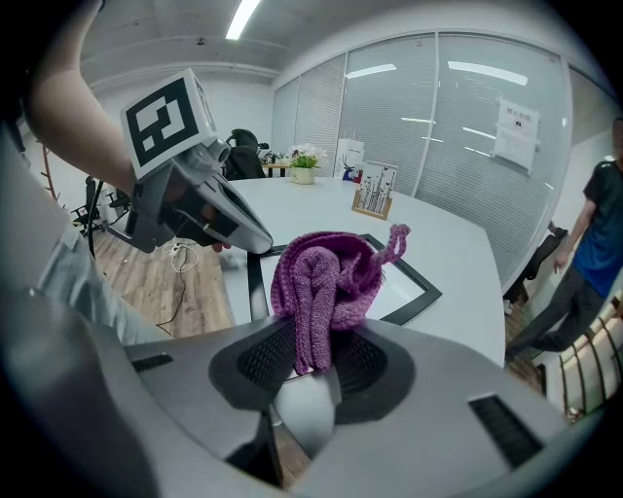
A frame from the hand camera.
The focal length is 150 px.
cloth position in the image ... <321, 279>
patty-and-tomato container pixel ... patty-and-tomato container not found
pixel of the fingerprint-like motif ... not found
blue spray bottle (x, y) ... no blue spray bottle visible
